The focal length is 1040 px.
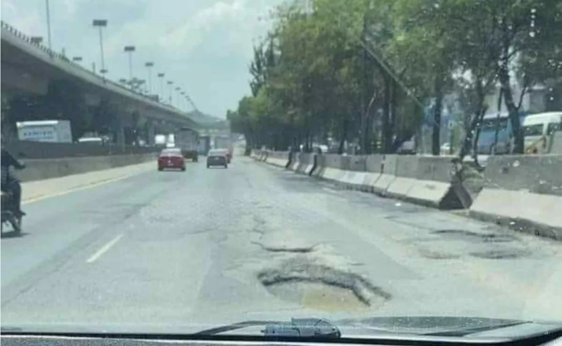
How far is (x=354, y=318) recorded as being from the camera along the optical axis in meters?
6.84

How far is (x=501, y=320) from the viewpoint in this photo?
6.03m

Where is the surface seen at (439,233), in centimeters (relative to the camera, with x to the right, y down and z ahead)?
(280, 108, 1841)

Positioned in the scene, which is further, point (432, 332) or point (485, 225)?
point (485, 225)

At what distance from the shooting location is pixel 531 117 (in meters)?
52.0

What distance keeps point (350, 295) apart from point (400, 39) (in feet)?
82.6

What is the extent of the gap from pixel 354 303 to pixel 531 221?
8177 mm

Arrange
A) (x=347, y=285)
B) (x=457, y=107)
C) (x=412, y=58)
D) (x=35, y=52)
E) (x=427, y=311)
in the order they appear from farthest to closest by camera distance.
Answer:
(x=35, y=52) → (x=457, y=107) → (x=412, y=58) → (x=347, y=285) → (x=427, y=311)

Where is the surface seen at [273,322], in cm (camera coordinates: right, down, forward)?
(-4, 81, 564)

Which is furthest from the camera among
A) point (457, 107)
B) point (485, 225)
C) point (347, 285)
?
point (457, 107)

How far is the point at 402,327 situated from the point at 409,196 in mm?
23307

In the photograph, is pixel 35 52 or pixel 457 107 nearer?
pixel 457 107

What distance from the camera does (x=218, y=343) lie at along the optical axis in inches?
175

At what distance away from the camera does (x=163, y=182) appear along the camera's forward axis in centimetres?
4609

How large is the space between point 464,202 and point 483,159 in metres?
29.8

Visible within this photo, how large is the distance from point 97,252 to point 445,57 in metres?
19.9

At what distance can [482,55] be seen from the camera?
33.0 metres

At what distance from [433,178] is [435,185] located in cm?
47

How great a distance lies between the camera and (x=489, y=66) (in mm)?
33656

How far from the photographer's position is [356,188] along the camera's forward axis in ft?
126

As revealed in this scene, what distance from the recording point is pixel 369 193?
34.5 metres

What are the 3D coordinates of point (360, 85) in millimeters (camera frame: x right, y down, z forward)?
(3931, -4321, 51250)

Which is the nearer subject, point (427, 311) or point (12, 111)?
point (427, 311)
